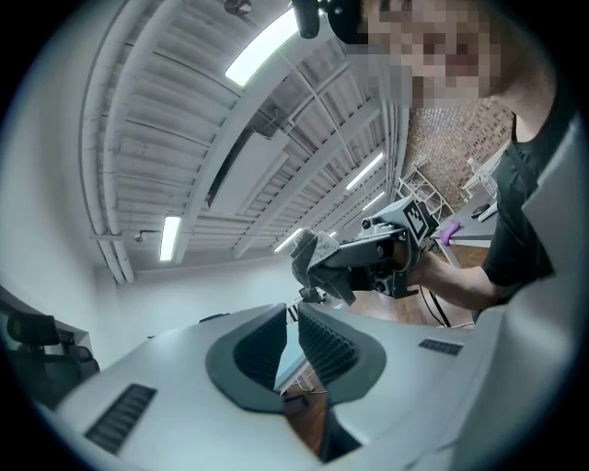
The z-distance from the camera to the spot at (329, 281) is 0.17 m.
The estimated distance from the spot at (184, 186) to the spot at (235, 120) is 1.46 m.
distance from the spot at (299, 209) to the spot at (190, 294) is roughly 4.20 m
From where the picture was taken, the spot at (235, 120) is about 1.42 m away.
